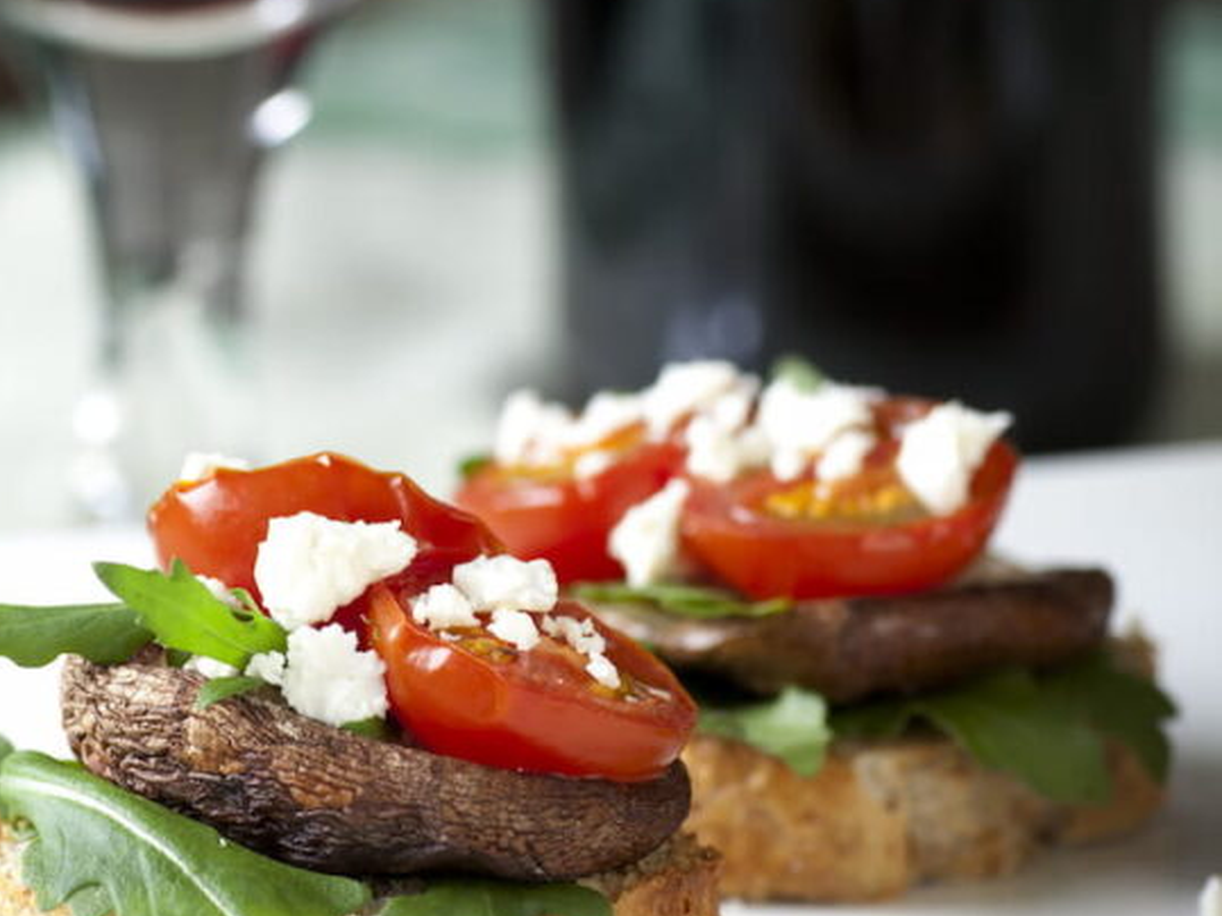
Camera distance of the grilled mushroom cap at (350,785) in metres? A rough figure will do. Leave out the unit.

0.40

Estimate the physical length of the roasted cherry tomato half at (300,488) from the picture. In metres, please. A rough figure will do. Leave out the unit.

0.03

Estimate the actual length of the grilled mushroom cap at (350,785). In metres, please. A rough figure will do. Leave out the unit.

0.05

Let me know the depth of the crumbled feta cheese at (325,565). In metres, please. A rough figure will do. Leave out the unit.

0.40

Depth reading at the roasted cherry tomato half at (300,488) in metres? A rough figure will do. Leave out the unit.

0.42

